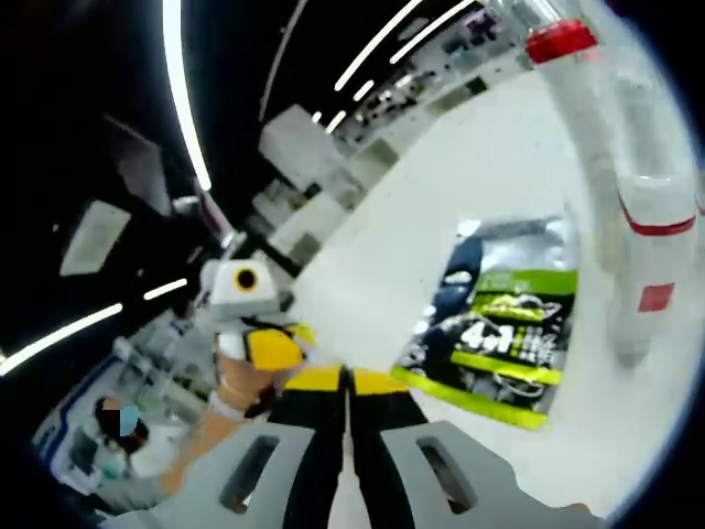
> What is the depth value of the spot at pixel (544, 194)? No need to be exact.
15 centimetres
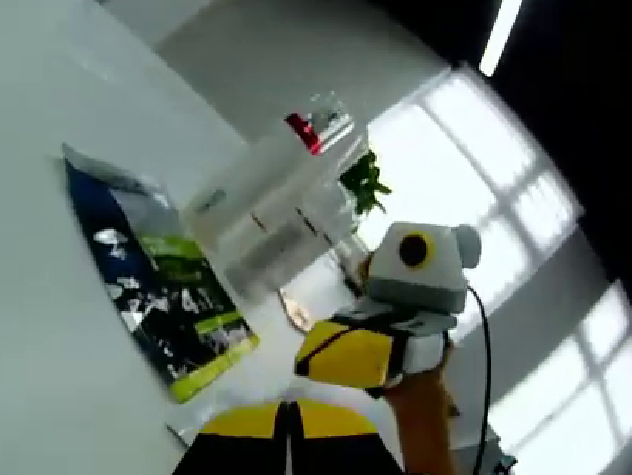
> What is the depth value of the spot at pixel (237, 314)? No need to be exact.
22 centimetres
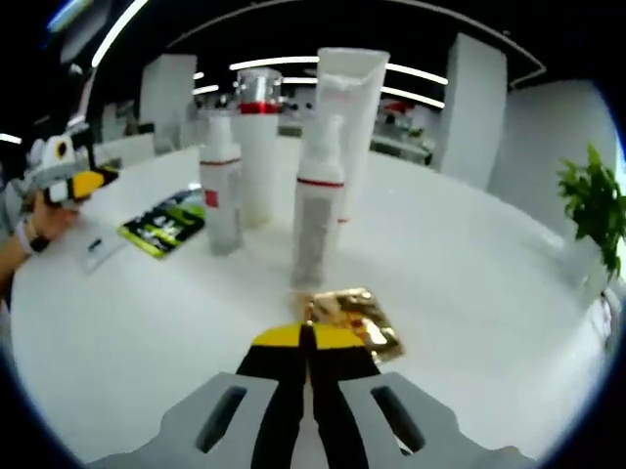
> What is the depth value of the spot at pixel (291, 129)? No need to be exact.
252 centimetres
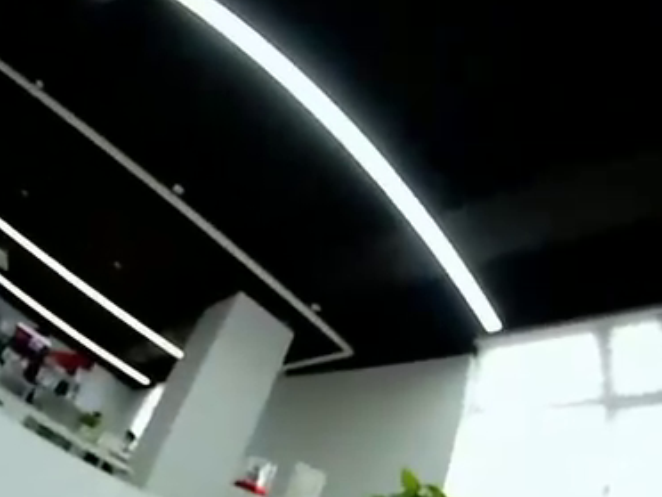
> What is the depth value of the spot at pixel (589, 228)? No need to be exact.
209 centimetres
